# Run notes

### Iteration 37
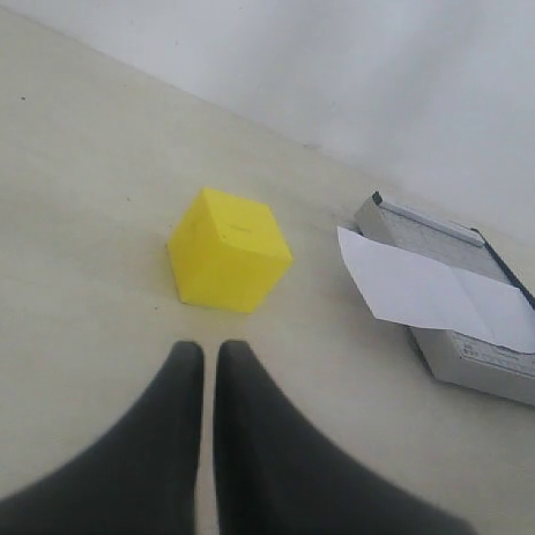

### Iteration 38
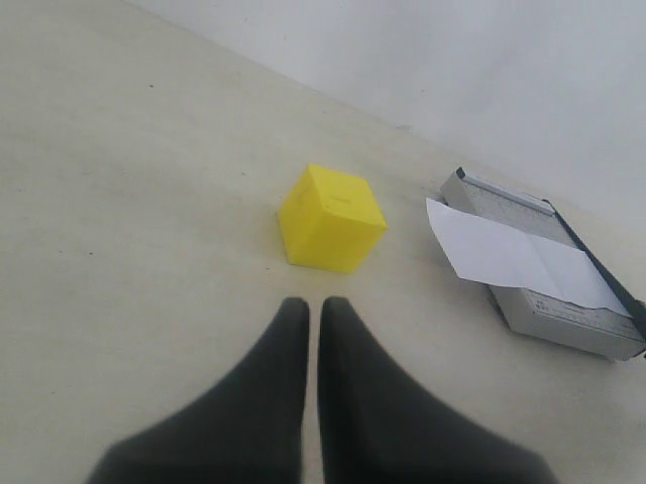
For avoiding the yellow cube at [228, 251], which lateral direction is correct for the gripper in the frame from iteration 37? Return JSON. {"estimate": "left"}
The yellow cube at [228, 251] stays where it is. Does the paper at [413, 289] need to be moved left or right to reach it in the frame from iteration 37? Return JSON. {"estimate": "left"}
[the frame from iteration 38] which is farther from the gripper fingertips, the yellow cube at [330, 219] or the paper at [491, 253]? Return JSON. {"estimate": "paper"}
